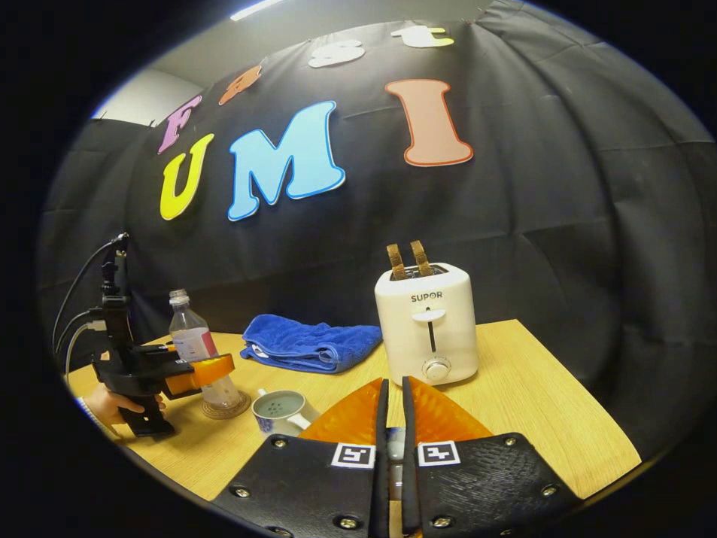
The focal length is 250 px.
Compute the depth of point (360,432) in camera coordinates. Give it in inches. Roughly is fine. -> ~3in
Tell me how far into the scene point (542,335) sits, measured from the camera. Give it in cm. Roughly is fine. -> ~39cm
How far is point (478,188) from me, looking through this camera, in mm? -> ~442mm
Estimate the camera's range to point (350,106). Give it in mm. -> ~483mm
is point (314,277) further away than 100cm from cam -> no
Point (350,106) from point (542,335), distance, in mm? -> ~777mm
